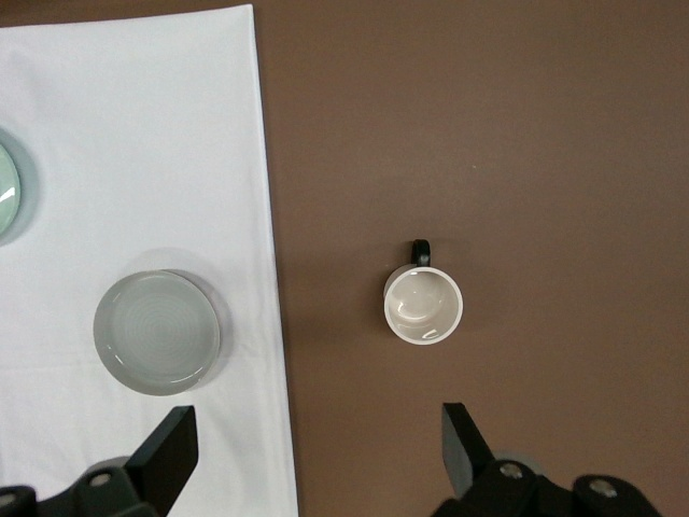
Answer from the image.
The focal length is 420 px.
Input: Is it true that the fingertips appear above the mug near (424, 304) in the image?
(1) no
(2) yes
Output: 1
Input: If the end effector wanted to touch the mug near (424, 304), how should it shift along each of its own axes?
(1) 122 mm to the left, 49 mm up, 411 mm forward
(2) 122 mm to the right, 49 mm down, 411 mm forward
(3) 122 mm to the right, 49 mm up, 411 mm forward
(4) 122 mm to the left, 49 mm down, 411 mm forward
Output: 2
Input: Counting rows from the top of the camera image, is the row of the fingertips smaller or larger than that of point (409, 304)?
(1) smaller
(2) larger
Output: 2
